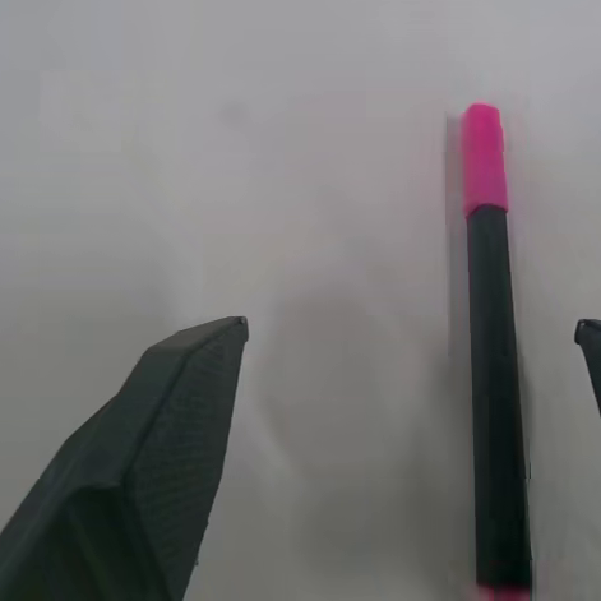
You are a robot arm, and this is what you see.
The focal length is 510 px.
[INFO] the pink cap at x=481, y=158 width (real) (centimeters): 1.1
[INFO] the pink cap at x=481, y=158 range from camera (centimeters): 13.4
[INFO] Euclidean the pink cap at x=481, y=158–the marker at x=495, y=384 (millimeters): 60
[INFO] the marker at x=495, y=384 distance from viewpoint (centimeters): 11.3
